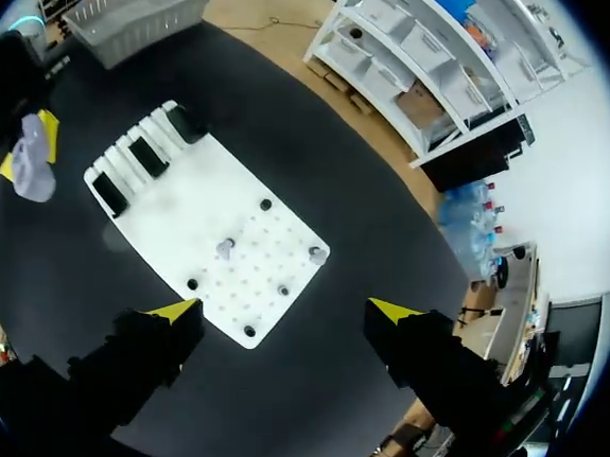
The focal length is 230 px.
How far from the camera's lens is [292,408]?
0.23 m

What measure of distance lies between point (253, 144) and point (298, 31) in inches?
76.76

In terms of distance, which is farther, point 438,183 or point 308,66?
point 438,183

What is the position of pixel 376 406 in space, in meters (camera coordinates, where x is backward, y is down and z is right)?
(-0.286, 0.312, 0.129)

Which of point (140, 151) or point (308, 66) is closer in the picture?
point (140, 151)

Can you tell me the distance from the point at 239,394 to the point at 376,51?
170.7cm

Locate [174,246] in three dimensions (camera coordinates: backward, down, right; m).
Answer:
(-0.209, 0.020, -0.138)

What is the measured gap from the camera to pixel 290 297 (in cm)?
25.2

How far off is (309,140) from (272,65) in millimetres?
166

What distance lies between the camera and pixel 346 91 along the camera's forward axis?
1.41m

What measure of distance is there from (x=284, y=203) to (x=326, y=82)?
149.3 centimetres

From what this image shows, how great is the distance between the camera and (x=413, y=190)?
1496 mm

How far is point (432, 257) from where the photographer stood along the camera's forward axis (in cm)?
37.4

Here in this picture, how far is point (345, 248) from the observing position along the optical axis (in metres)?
0.30

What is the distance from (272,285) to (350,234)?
5.02 inches

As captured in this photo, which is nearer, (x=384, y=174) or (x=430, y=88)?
(x=384, y=174)

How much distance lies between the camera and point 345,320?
11.08 inches

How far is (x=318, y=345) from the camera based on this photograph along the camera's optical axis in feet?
0.86

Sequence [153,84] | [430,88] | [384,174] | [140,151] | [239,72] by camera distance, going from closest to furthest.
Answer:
1. [140,151]
2. [153,84]
3. [239,72]
4. [384,174]
5. [430,88]

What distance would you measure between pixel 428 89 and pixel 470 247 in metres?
1.08

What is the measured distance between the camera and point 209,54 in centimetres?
26.5

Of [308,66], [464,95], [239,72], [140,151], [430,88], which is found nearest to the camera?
[140,151]

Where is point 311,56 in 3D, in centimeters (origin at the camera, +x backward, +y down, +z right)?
(-127.8, -124.4, 6.5)
